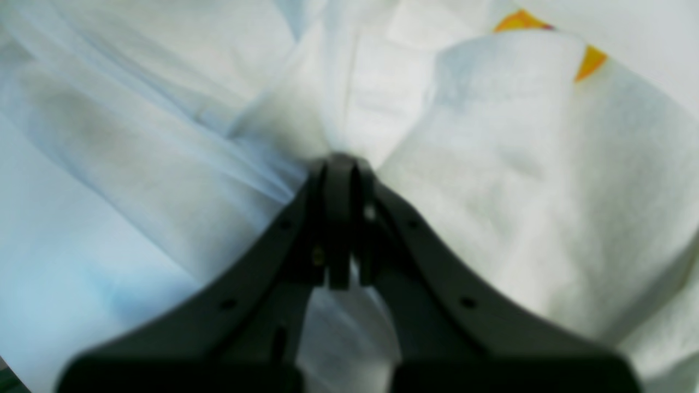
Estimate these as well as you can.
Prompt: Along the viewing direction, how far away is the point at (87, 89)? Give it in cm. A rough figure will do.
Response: 14 cm.

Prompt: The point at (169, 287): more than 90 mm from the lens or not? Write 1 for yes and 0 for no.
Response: 1

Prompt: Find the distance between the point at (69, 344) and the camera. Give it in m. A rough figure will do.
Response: 0.14 m.

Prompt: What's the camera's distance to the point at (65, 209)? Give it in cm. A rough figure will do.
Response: 14 cm.

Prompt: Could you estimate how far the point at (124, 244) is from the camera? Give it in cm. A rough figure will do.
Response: 14 cm.

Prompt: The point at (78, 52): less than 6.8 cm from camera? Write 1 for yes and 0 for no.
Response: 0

